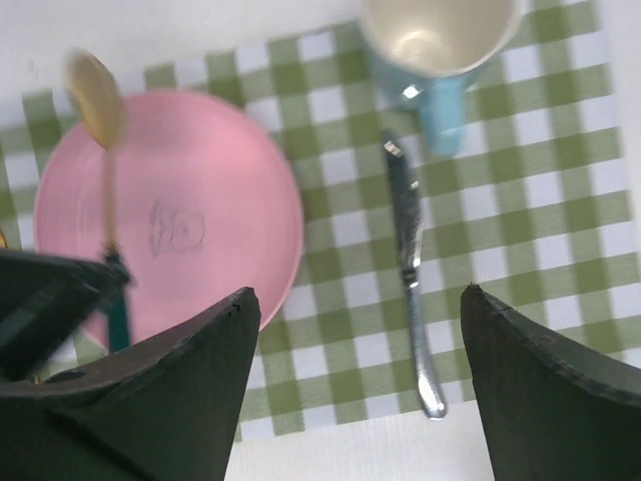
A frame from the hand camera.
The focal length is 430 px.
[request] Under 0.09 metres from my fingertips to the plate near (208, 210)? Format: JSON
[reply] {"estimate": false}
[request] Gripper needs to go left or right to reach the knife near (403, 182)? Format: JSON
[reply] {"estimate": "right"}
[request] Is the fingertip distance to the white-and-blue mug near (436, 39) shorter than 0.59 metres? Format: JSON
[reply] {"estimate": true}
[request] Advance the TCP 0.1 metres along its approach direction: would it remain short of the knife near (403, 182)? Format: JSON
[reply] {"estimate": true}
